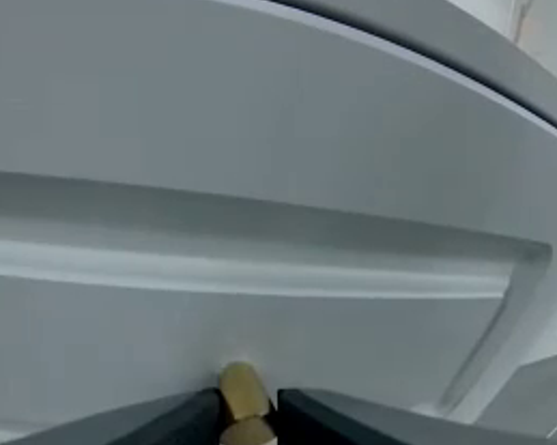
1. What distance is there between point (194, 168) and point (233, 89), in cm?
Best guess: 2.0 cm.
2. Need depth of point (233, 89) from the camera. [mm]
Point (233, 89) sits about 68 mm away.
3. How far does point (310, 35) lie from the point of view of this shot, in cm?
It's roughly 6.8 cm from the lens.
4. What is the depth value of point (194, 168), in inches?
2.9 in from the camera.
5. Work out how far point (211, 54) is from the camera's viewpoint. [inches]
The depth is 2.5 in.
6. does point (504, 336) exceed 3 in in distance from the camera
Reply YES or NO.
YES.
